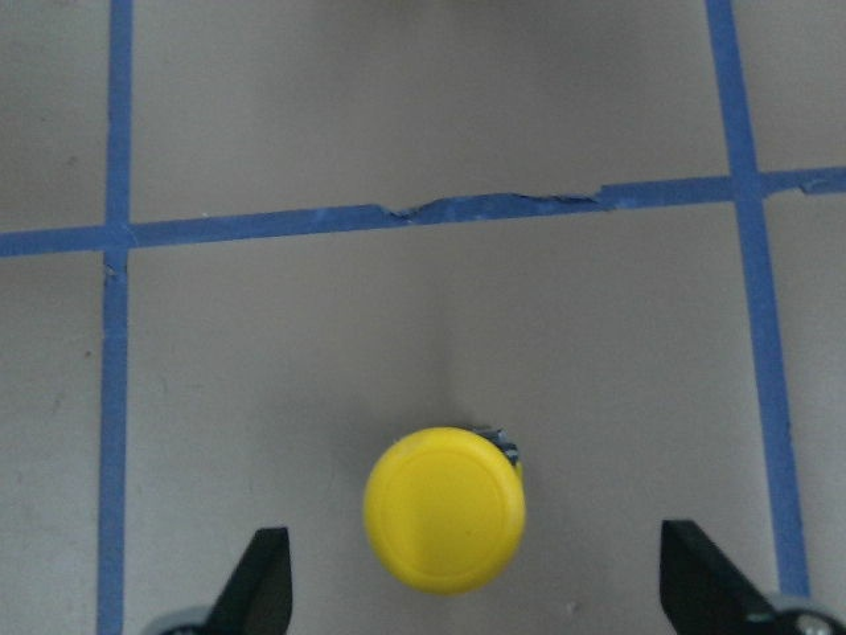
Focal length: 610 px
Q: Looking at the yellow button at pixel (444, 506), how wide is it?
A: About 1.8 in.
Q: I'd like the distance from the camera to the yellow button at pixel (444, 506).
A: About 6.7 in.
